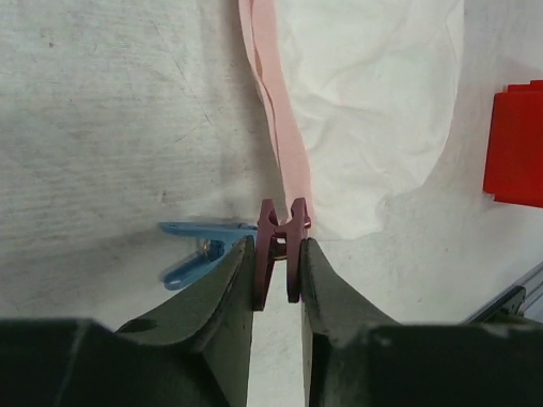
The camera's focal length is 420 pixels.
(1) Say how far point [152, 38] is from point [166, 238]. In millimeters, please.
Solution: 85
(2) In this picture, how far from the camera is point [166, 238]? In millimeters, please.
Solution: 191
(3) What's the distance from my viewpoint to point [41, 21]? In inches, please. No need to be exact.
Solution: 6
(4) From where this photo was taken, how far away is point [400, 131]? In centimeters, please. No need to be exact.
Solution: 30
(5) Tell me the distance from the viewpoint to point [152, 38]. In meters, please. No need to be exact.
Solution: 0.17
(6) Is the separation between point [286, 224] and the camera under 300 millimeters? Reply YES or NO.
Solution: YES
